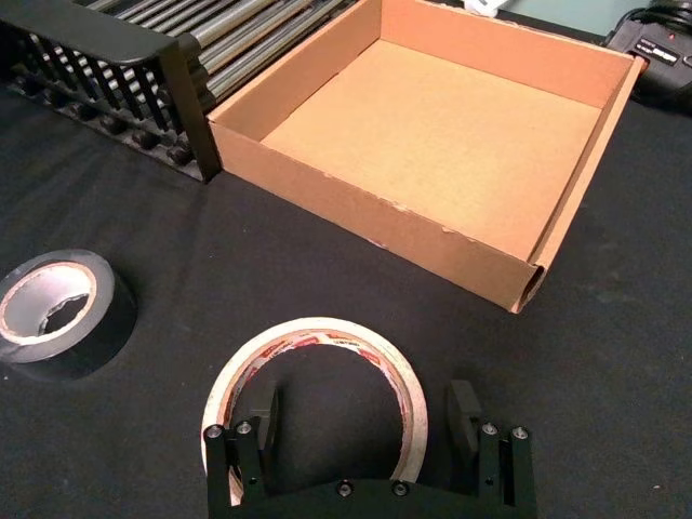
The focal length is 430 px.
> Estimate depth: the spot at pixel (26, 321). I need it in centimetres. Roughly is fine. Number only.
20
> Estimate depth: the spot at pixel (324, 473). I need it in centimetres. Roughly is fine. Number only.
17
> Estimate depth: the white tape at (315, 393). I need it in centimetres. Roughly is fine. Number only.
19
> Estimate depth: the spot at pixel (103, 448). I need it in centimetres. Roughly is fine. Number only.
18
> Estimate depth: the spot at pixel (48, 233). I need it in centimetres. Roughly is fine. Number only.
25
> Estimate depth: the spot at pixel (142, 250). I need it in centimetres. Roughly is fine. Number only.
24
